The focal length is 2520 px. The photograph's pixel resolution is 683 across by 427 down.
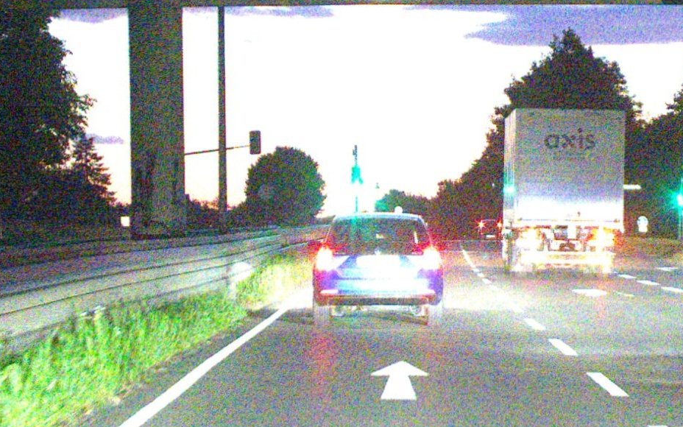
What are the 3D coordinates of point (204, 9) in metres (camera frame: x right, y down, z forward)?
(-2.17, -3.23, 40.31)

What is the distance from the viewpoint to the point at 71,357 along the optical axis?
17.3 metres

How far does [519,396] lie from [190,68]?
18838 mm

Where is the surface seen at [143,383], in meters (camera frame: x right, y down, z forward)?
(-1.56, 1.33, 19.92)

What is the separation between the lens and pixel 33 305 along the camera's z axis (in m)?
18.2

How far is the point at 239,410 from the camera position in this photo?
1805 centimetres

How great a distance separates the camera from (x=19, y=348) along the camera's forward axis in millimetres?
16683

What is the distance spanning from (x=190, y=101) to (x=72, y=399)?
69.2ft

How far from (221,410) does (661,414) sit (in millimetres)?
3121

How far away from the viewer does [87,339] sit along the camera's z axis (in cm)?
1852

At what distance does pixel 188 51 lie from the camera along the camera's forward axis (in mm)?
37367

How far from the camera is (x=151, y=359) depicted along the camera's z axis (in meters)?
21.0

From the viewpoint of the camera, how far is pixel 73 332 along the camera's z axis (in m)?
19.8

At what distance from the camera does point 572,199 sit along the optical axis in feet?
189

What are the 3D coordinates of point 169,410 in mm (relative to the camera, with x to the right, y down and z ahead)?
(-1219, 1384, 17907)
